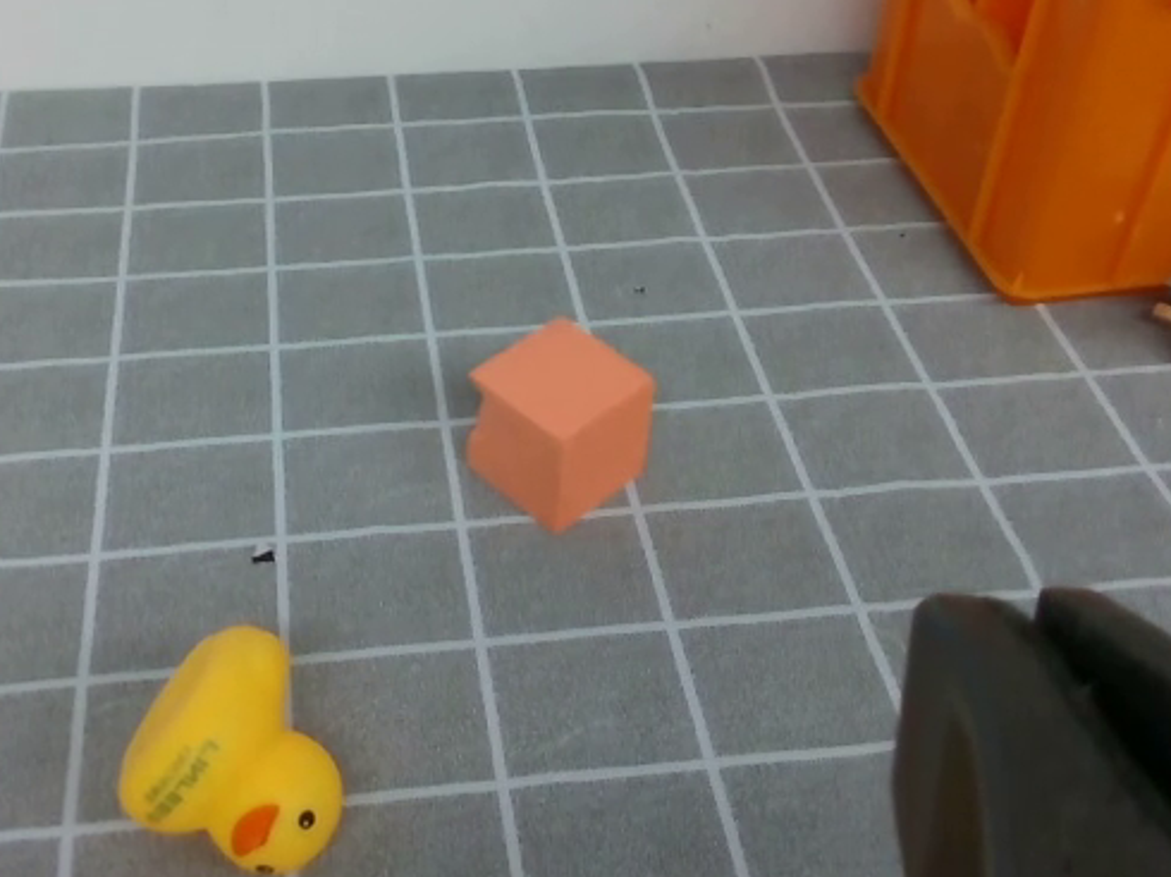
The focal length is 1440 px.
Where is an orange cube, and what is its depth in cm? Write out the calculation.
Location: (565, 424)
Edges: (486, 363), (632, 479)
Size in pixels = √((632 − 486)² + (479 − 363)²) = 186 px
Real size ≈ 5.4 cm
Distance from the camera = focal length × real size ÷ size in pixels = 1440 × 5.4 ÷ 186 = 41.8 cm
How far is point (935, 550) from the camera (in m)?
0.396
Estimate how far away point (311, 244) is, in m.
0.501
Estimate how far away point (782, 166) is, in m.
0.540
